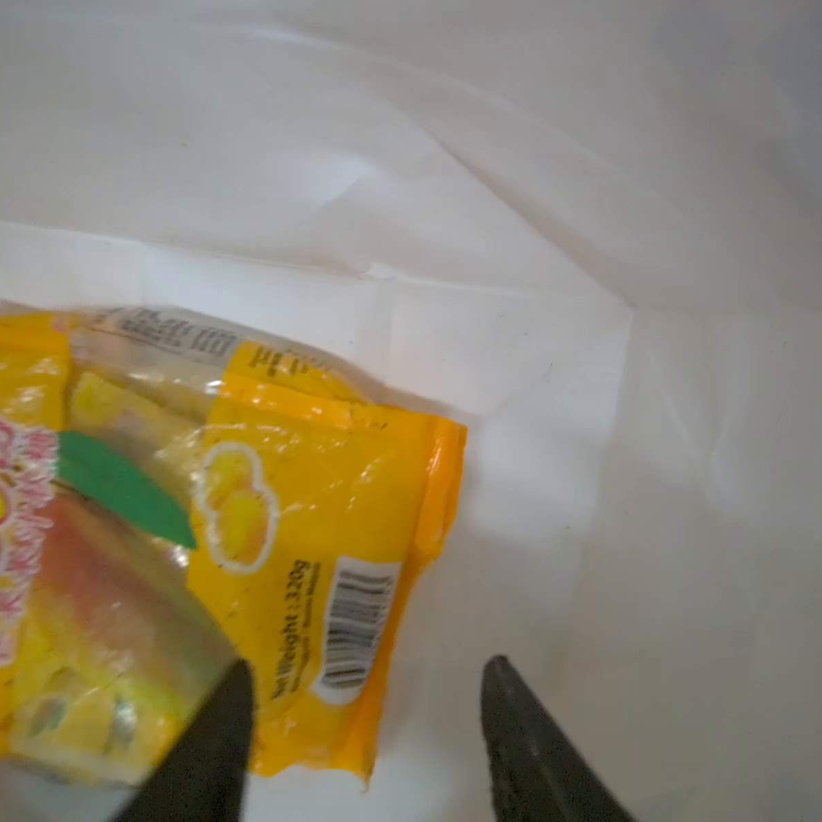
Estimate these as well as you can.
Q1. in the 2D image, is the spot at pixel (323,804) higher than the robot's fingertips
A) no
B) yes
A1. A) no

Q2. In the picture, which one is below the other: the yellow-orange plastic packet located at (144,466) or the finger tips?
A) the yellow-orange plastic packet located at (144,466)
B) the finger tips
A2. B) the finger tips

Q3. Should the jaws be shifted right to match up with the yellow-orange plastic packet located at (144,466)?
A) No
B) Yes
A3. A) No

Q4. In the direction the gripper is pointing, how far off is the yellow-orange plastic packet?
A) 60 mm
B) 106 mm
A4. A) 60 mm

